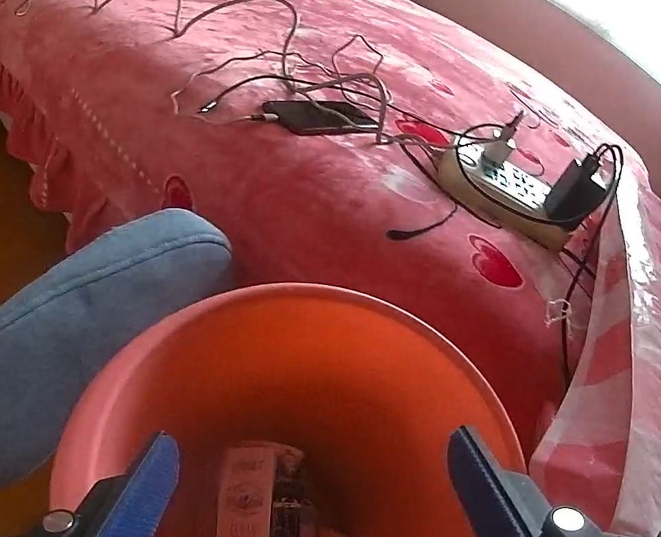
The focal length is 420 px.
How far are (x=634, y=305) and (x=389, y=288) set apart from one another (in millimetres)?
179

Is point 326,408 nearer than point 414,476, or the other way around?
point 414,476

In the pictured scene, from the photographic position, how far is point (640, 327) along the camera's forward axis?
20.3cm

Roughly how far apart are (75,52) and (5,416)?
563mm

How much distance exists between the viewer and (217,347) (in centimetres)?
20.2

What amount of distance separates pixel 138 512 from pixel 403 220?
0.982 feet

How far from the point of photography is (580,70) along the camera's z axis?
6.868 feet

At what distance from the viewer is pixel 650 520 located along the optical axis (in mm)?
110

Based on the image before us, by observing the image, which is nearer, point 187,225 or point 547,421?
point 547,421

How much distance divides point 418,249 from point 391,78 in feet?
1.441

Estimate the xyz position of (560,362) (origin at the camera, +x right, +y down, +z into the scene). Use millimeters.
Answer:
(170, 64, 272)

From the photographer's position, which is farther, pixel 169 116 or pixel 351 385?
pixel 169 116

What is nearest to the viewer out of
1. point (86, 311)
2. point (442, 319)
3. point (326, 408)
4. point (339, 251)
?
point (86, 311)

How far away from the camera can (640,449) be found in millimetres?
135

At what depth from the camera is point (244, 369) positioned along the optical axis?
22.4 centimetres

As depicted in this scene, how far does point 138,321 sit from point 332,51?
0.593 m

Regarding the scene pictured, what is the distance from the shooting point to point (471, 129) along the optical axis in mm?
591

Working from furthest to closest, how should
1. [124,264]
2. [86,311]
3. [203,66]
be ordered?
[203,66] → [124,264] → [86,311]

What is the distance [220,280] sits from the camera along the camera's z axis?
314 mm

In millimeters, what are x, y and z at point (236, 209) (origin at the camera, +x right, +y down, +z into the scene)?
(-82, -53, 361)

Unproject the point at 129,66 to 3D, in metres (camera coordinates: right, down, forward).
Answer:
(-0.250, -0.269, 0.453)

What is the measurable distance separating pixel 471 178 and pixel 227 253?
25.4 centimetres

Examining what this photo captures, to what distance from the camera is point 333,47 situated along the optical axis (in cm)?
67.9
